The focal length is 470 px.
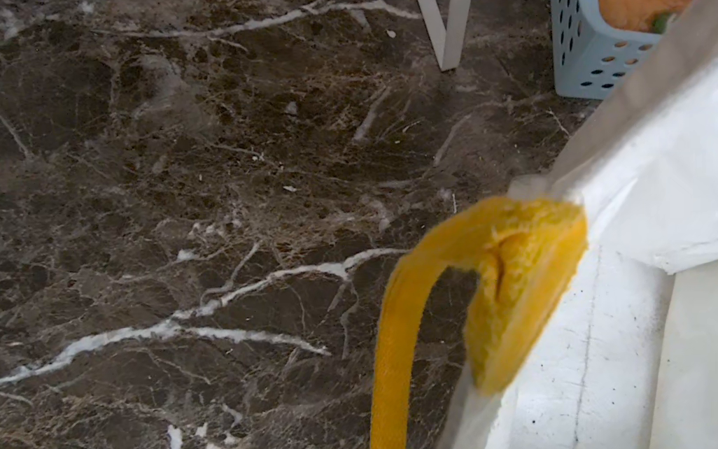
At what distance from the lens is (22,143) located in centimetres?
32.9

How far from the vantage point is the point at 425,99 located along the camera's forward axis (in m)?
0.32

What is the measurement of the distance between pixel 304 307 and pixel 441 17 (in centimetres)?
20.8

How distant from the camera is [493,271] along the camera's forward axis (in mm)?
80

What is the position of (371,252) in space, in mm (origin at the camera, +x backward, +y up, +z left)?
(-300, -17, -11)

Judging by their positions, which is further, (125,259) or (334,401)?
(125,259)

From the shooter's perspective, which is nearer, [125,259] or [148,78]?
[125,259]

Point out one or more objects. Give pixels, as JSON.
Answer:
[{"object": "yellow handle", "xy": [389, 433]}]

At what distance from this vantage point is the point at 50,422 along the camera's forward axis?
295 millimetres

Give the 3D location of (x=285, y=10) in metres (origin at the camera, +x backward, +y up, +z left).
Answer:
(-0.338, 0.134, 0.045)

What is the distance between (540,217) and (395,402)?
0.137ft

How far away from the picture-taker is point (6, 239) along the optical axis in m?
0.32

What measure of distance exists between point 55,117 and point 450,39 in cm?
24.2

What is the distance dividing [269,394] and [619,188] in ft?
0.81

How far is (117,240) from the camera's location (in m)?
0.31

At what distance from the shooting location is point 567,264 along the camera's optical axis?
80 mm

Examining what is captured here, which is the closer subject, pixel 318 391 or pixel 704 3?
pixel 704 3

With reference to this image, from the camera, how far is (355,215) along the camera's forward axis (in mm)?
305
